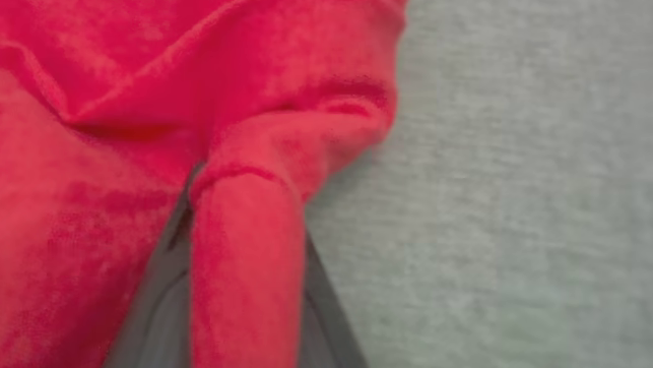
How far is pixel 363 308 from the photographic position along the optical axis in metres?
0.090

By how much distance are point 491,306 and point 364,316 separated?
0.071 feet

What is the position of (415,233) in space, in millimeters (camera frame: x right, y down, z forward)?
(16, 9, 98)

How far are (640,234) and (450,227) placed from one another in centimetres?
3.3

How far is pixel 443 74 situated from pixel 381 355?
63mm

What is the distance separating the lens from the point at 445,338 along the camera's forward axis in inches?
3.52

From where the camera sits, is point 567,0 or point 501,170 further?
point 567,0

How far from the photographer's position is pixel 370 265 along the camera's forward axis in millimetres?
94

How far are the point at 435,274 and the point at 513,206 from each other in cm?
2.1

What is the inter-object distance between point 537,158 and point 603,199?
0.013m

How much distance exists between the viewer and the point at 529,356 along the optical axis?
89mm

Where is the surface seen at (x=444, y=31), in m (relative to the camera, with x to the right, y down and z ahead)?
(0.028, -0.037, 0.123)

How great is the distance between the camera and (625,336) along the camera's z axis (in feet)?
0.299

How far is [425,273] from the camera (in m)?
0.094

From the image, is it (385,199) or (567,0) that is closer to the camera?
(385,199)

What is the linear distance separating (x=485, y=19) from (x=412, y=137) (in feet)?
0.132

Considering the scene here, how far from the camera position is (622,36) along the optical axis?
0.407 ft

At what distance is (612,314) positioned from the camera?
0.093 meters

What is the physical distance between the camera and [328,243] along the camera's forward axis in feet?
0.313

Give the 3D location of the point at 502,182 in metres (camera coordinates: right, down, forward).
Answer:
(0.033, -0.001, 0.103)
